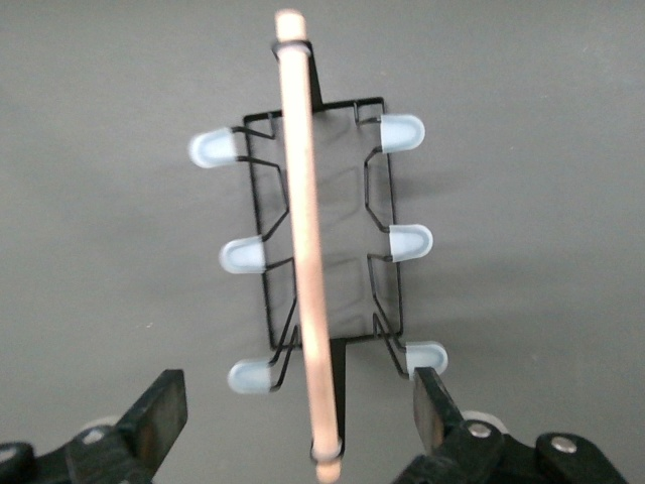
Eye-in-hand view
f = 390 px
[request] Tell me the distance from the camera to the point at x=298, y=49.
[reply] 7.5 inches
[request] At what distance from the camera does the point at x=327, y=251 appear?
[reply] 14.9 inches
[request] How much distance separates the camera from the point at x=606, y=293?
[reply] 14.8 inches
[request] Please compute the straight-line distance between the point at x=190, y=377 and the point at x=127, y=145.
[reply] 9.4 inches
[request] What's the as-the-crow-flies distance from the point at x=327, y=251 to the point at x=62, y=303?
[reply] 10.8 inches
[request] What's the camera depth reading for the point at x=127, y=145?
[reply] 14.7 inches
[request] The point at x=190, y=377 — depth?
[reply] 15.8 inches
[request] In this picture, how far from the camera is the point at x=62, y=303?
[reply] 15.5 inches
